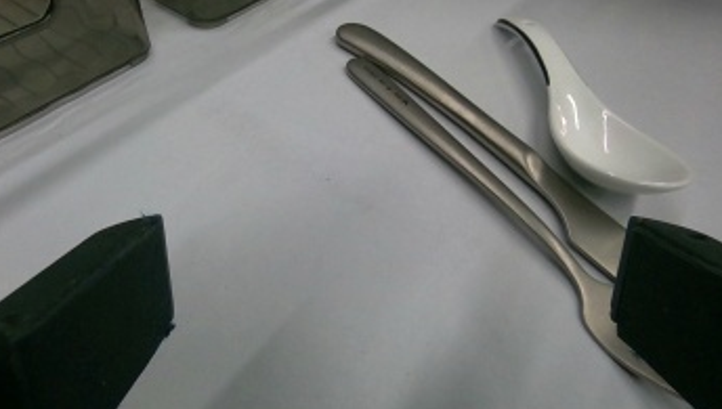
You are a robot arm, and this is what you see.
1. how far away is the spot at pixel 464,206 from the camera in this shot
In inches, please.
approx. 6.3 inches
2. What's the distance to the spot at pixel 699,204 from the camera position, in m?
approx. 0.175 metres
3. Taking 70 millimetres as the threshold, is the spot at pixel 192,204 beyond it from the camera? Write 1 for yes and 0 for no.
1
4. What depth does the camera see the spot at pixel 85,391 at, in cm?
approx. 6.4 centimetres
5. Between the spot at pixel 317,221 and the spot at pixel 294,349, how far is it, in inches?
approx. 1.7 inches
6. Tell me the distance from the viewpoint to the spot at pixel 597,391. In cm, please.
approx. 12.4 centimetres
